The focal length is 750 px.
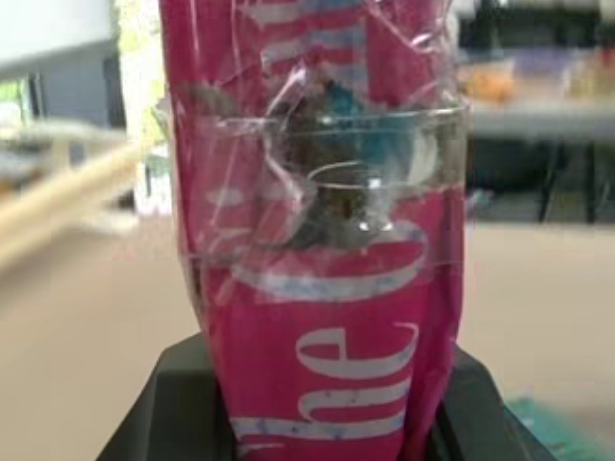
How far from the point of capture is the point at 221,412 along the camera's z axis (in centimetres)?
6.5

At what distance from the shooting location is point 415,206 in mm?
62

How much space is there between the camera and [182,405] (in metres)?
0.07

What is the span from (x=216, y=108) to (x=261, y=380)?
23 mm

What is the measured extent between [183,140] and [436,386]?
30 millimetres

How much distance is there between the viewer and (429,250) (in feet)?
0.20

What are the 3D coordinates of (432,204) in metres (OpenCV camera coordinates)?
(0.010, -0.002, 0.062)

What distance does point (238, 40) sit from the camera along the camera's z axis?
0.06 metres

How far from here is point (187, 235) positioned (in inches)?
2.48

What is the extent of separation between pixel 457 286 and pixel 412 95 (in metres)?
0.02

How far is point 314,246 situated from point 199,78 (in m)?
0.02

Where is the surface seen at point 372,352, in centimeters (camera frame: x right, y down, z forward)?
(0.5, 1.0, 6.1)

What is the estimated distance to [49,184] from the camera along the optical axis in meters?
0.57

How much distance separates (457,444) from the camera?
0.208 ft

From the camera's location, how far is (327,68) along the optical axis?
6.2 centimetres

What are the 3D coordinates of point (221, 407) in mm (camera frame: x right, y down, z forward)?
(-8, 16, 66)
